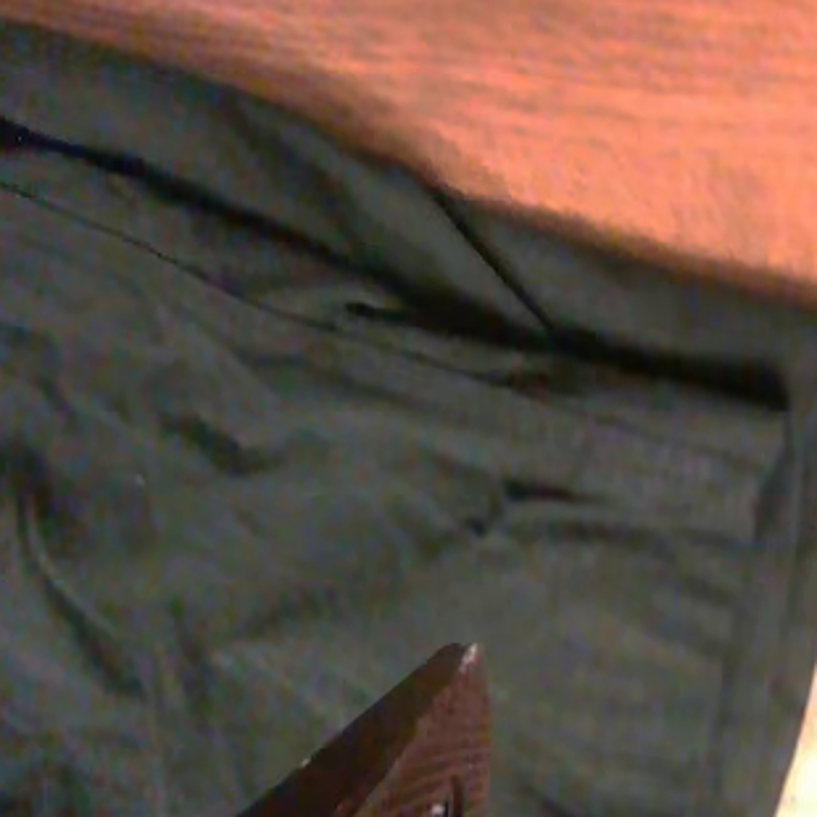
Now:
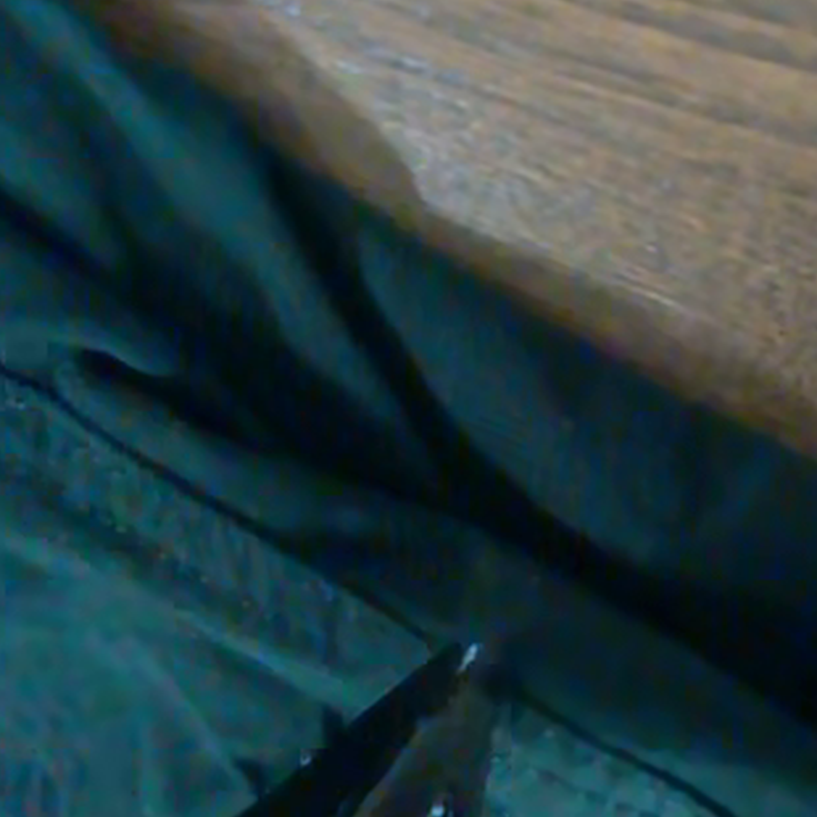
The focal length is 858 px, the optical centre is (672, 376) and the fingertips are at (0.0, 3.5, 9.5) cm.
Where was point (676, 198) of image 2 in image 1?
[651, 173]
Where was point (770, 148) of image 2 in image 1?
[695, 139]
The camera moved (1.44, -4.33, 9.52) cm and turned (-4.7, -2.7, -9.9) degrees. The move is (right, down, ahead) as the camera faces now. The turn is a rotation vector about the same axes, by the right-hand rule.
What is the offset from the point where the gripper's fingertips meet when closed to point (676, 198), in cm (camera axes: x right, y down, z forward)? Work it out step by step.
Same point in image 1: (651, 173)
Lens distortion: small
Without the rotation = (651, 173) rotated by (4.7, 2.7, 9.9) degrees = (733, 100)
Disparity in y = 100 - 198 = -98 px
Pixels from centre = 100 - 376 = -276 px
Depth = (focal length * move down - pixels from centre * move ahead) / disparity = (858 * (-4.33) - (-276) * 9.52) / (-98) = (-3715.14 - (-2627.52)) / (-98) = -1087.62 / (-98) = 11.1 cm
Right of the camera = (x - centre x) * depth / focal length = (676 - 672) * 11.1 / 858 = 0.1 cm
Down from the camera = (y - centre y) * depth / focal length = (198 - 376) * 11.1 / 858 = -2.3 cm
Offset = (right, down, depth) - fingertips = (0.1, -2.3, 11.1) - (0.0, 3.5, 9.5) = (0.1, -5.8, 1.6) cm
Between the fingers? no
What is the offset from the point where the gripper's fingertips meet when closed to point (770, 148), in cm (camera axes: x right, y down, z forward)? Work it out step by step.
Same point in image 1: (695, 139)
Lens distortion: small
Without the rotation = (695, 139) rotated by (4.7, 2.7, 9.9) degrees = (784, 72)
Disparity in y = 72 - 148 = -76 px
Pixels from centre = 72 - 376 = -304 px
Depth = (focal length * move down - pixels from centre * move ahead) / disparity = (858 * (-4.33) - (-304) * 9.52) / (-76) = (-3715.14 - (-2894.08)) / (-76) = -821.06 / (-76) = 10.8 cm
Right of the camera = (x - centre x) * depth / focal length = (770 - 672) * 10.8 / 858 = 1.2 cm
Down from the camera = (y - centre y) * depth / focal length = (148 - 376) * 10.8 / 858 = -2.9 cm
Offset = (right, down, depth) - fingertips = (1.2, -2.9, 10.8) - (0.0, 3.5, 9.5) = (1.2, -6.4, 1.3) cm
Between the fingers? no
